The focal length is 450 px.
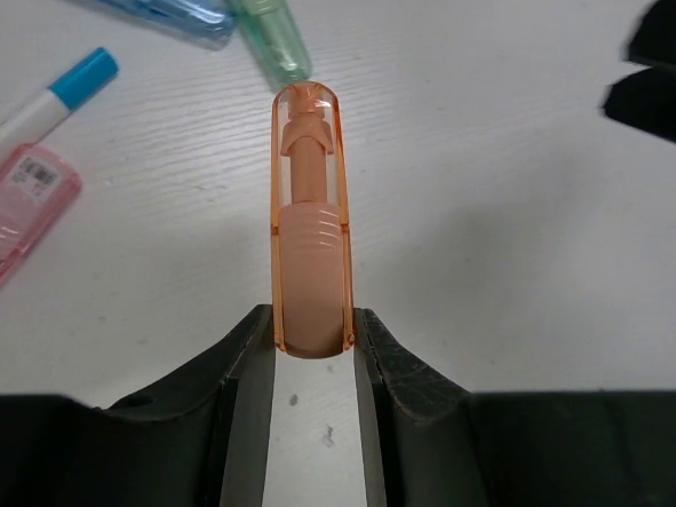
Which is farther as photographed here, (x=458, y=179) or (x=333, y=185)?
(x=458, y=179)

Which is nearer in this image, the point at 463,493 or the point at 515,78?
the point at 463,493

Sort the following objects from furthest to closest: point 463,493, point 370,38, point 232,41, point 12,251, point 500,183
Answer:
point 500,183
point 370,38
point 232,41
point 12,251
point 463,493

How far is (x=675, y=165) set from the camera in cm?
33.7

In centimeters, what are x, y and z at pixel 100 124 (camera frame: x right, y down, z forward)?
(-10.8, -5.9, 20.2)

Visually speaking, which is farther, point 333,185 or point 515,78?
point 515,78

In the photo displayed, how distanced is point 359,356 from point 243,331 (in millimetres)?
31

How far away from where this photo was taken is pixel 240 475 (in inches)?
3.40

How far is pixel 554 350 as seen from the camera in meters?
0.284

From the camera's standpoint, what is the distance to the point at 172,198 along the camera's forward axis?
0.691 feet

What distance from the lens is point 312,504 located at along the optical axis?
22.3 centimetres

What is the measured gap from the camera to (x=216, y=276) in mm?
215

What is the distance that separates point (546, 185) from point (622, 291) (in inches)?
3.76

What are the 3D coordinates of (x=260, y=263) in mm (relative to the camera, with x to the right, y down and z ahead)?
(-39, 5, 223)

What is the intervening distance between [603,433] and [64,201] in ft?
0.687

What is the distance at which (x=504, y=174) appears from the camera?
28.0 centimetres

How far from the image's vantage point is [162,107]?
212 mm

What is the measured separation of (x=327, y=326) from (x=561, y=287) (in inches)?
8.40

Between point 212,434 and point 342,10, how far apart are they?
24.3cm

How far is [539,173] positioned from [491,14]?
0.104 meters

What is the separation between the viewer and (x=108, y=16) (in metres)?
0.206

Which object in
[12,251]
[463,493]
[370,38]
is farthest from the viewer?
[370,38]

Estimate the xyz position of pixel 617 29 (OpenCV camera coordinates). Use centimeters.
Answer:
(19.9, -16.0, 32.4)
